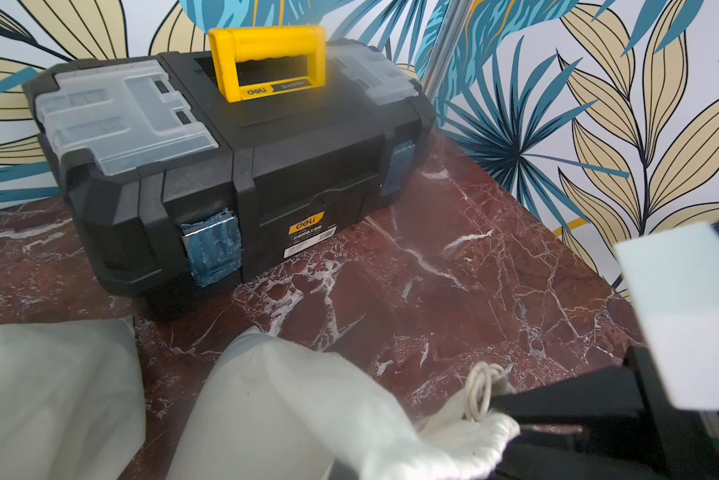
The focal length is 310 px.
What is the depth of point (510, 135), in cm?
68.4
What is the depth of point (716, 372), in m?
0.063
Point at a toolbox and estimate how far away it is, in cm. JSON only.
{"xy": [205, 185], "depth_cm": 25.1}
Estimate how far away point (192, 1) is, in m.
0.365
